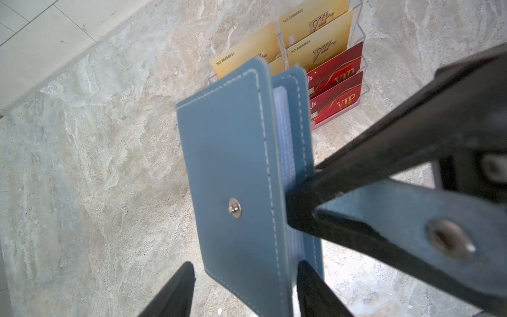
What left/right and up/down correction puts the strap at (411,219) dead ahead of the jaws?
1. right by 5.3 centimetres and up by 5.0 centimetres 2. left by 5.3 centimetres and down by 5.0 centimetres 3. left by 5.3 centimetres and up by 5.0 centimetres 4. right by 5.3 centimetres and down by 5.0 centimetres
1.
